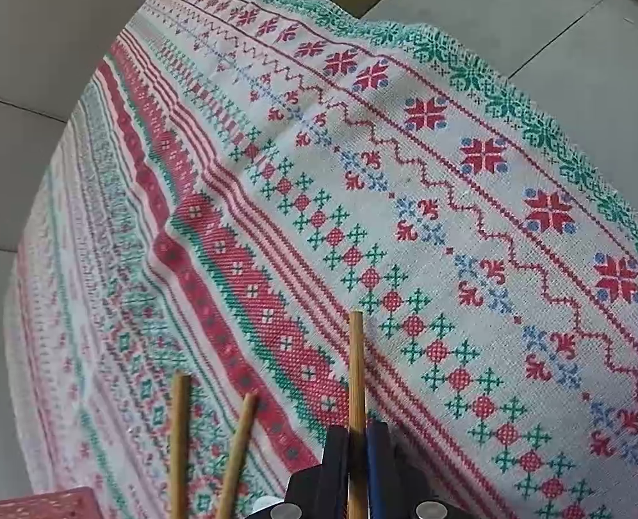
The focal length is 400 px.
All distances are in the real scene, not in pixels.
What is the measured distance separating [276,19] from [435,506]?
25.2 centimetres

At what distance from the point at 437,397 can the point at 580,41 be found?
21.79 inches

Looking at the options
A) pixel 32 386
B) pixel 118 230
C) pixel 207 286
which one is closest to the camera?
pixel 207 286

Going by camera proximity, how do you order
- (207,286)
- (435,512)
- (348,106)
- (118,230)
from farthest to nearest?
(118,230), (207,286), (348,106), (435,512)

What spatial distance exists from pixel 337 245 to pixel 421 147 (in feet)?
0.15

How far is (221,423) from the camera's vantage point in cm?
16.2

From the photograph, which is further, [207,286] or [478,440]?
[207,286]

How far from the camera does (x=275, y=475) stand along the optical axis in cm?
14.1

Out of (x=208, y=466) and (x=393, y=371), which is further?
(x=208, y=466)

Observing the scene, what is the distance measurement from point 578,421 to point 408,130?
11.2cm

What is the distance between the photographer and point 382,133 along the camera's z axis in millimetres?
142

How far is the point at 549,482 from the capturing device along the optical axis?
87 mm

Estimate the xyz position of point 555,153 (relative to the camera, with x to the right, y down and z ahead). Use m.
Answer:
(0.076, -0.039, 0.111)

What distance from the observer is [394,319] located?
0.13 m

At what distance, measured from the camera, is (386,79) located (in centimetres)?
14.1

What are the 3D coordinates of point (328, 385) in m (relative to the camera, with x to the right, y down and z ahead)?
(0.003, 0.045, 0.136)

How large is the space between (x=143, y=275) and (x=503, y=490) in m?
0.20

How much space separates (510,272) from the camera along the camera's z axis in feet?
0.35

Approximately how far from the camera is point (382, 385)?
125 millimetres

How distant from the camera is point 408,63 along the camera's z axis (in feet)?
0.45

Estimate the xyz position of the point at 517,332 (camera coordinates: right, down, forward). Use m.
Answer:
(0.058, 0.020, 0.104)

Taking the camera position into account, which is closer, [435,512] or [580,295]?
[435,512]

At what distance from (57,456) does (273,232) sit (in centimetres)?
34.8
